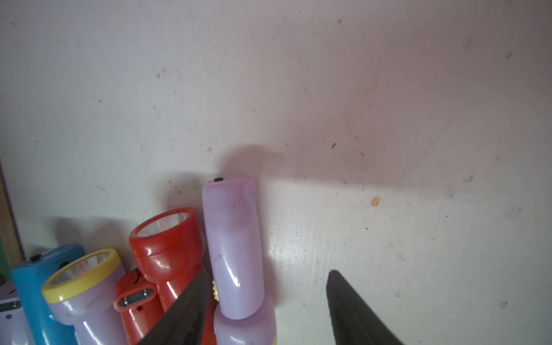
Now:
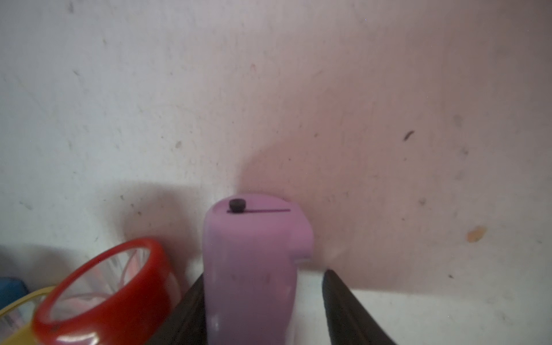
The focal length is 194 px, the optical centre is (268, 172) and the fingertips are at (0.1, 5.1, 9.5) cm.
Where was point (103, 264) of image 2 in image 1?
[162, 219]
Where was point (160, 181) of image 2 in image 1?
[196, 171]
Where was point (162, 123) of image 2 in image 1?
[201, 136]
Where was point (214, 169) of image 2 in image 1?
[229, 163]
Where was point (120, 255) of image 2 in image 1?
[170, 215]
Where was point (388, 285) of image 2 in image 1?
[332, 238]
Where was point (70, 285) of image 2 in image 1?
[145, 226]
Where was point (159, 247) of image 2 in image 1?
[193, 210]
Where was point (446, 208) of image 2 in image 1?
[358, 185]
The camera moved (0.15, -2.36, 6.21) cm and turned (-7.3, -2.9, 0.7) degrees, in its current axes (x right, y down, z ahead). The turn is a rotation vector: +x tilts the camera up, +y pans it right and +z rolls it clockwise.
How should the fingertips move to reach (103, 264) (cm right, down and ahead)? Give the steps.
Same point in image 1: (162, 219)
Lens distortion: small
Corrected for the turn = (162, 219) rotated by (7.3, 2.9, -0.7) degrees = (177, 194)
Shift in x = 177 - 103 = 74 px
Pixels from centre = 177 - 268 = -91 px
Depth = (focal length · move right - pixels from centre · move ahead) / shift = (194 · 0.15 - (-91) · 6.21) / 74 = (29.1 - (-565.11)) / 74 = 594.21 / 74 = 8.0 cm
Right of the camera ≈ -6.8 cm
Down from the camera ≈ 3.6 cm
From the fingertips = (right, down, depth) - fingertips = (-6.8, 3.6, 8.0) - (0.1, 5.1, 9.5) = (-6.9, -1.5, -1.5) cm
Would closing now pinch that exact spot? no
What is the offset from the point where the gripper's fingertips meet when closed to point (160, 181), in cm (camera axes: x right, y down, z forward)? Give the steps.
Same point in image 1: (196, 171)
Lens distortion: small
Corrected for the turn = (196, 171) rotated by (7.3, 2.9, -0.7) degrees = (206, 147)
Shift in x = 206 - 160 = 46 px
Pixels from centre = 206 - 268 = -62 px
Depth = (focal length · move right - pixels from centre · move ahead) / shift = (194 · 0.15 - (-62) · 6.21) / 46 = (29.1 - (-385.02)) / 46 = 414.12 / 46 = 9.0 cm
Right of the camera = (x - centre x) · depth / focal length = (160 - 268) · 9.0 / 194 = -5.0 cm
Down from the camera = (y - centre y) · depth / focal length = (181 - 172) · 9.0 / 194 = 0.4 cm
From the fingertips = (right, down, depth) - fingertips = (-5.0, 0.4, 9.0) - (0.1, 5.1, 9.5) = (-5.1, -4.7, -0.5) cm
Would closing now pinch that exact spot? no
